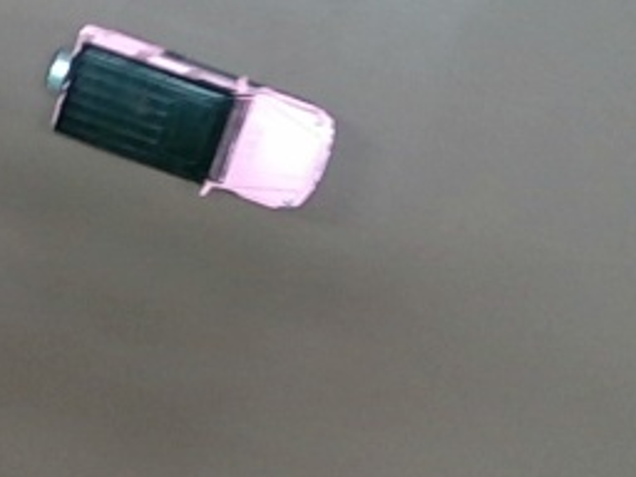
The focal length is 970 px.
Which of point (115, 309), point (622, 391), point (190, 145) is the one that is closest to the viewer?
point (190, 145)

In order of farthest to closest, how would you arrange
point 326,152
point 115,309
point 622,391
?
point 622,391 → point 115,309 → point 326,152

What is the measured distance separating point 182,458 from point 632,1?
31.0cm

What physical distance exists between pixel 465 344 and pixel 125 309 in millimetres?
170

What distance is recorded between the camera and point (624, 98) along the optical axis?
0.480 meters

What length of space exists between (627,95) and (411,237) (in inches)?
4.72

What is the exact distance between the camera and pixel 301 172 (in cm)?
43.9

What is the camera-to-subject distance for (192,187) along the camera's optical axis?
46.7cm

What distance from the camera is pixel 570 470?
52.2 centimetres

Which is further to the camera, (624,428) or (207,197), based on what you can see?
(624,428)

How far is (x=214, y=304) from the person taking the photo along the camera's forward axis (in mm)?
482

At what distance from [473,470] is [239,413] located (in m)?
0.123

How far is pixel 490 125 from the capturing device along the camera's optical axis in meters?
0.476

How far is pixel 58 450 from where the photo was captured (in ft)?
1.606

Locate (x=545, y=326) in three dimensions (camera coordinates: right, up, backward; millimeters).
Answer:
(109, -43, -502)

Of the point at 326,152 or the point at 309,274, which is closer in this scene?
the point at 326,152

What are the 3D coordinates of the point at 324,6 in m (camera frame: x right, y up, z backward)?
(0.002, 0.109, -0.455)

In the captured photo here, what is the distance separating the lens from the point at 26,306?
471 millimetres

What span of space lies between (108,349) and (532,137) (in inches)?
9.11

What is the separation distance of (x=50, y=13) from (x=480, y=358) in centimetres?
27.1

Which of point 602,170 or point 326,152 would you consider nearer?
point 326,152

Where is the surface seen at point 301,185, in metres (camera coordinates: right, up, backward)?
(-0.009, 0.025, -0.443)

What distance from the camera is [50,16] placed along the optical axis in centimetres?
44.1
